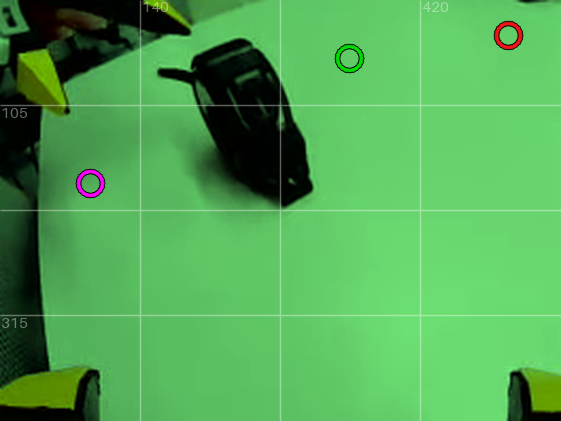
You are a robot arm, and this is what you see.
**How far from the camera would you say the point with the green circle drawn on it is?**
40.3 cm

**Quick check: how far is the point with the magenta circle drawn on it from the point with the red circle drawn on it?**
41.7 cm

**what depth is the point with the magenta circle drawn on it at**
34.8 cm

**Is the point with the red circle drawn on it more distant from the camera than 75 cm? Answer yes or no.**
no

